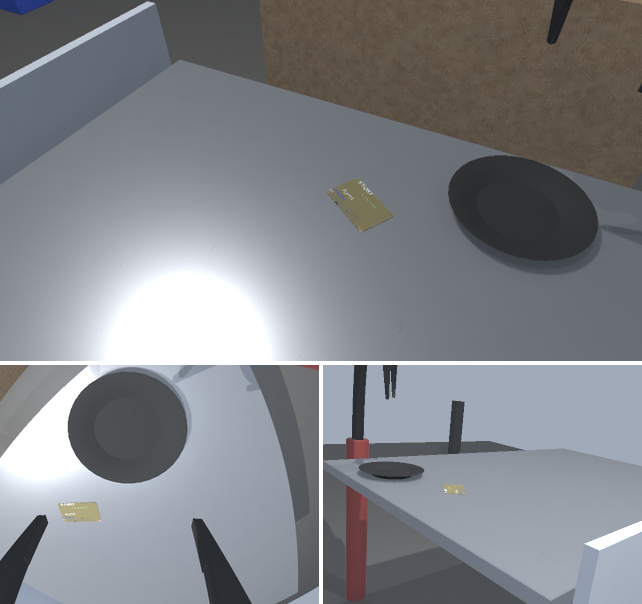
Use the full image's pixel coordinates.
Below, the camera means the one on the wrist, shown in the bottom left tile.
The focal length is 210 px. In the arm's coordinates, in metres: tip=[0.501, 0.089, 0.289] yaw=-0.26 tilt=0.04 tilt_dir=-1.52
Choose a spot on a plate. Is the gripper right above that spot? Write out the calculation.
Plate: at (127, 427)
Spot straight below the gripper: (129, 422)
Error right in the image ≈ -0.004 m
Error up in the image ≈ -0.008 m
Image right, in the arm's axes = (cos(yaw), sin(yaw)) = (cos(-0.26), sin(-0.26)) = (0.966, -0.257)
Image up, in the arm's axes = (-sin(yaw), cos(yaw)) = (0.257, 0.966)
Move = error right × image right + error up × image up = -0.004 × (0.966, -0.257) + (-0.008) × (0.257, 0.966) = (-0.006, -0.007) m
Target = tip + move = (0.501, 0.089) + (-0.006, -0.007) = (0.495, 0.082) m
Length of the move = √((-0.006)² + (-0.007)²) = 0.009 m
Lined up (within 0.02 m)? 0.009 < 0.02, so yes
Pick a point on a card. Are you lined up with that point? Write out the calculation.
Card: at (80, 511)
Spot straight below the gripper: (129, 422)
Error right in the image ≈ -0.109 m
Error up in the image ≈ -0.190 m
Image right, in the arm's axes = (cos(yaw), sin(yaw)) = (cos(-0.26), sin(-0.26)) = (0.966, -0.257)
Image up, in the arm's axes = (-sin(yaw), cos(yaw)) = (0.257, 0.966)
Move = error right × image right + error up × image up = -0.109 × (0.966, -0.257) + (-0.190) × (0.257, 0.966) = (-0.154, -0.156) m
Target = tip + move = (0.501, 0.089) + (-0.154, -0.156) = (0.347, -0.067) m
Length of the move = √((-0.154)² + (-0.156)²) = 0.219 m
Lined up (within 0.02 m)? 0.219 ≥ 0.02, so no
